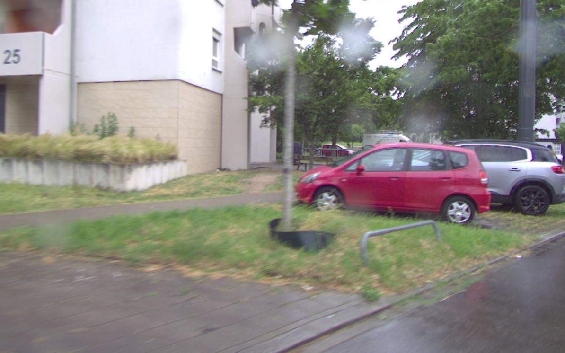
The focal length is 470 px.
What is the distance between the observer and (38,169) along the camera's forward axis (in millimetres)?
11495

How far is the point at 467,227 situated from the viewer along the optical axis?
832 centimetres

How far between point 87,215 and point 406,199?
6085mm

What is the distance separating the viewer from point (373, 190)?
9818mm

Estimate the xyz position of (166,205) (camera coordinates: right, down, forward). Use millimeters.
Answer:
(-2345, 574, 9354)

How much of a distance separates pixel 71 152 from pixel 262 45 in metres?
9.00

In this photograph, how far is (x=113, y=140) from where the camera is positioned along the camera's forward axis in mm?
12808

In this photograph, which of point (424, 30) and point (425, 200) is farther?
point (424, 30)

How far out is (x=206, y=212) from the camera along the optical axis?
7.91 m

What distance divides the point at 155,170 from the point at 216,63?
7.74m

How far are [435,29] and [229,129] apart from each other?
46.2 feet

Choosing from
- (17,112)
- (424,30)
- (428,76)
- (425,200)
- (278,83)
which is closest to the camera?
(425,200)

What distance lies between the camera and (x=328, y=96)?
1824 centimetres

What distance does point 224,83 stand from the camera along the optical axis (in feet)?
62.6

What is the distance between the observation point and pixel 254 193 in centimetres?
1228

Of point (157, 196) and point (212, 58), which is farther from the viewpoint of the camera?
point (212, 58)

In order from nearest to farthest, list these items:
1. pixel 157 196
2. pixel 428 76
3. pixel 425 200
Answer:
1. pixel 425 200
2. pixel 157 196
3. pixel 428 76

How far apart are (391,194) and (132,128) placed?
9030 mm

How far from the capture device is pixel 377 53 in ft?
58.7

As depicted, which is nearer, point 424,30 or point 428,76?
point 424,30

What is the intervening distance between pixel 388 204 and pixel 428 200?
0.75 meters

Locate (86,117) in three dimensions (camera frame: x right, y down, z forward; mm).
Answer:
(-6776, -1944, 15408)

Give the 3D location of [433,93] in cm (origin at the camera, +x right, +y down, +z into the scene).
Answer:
(798, -434, 2653)
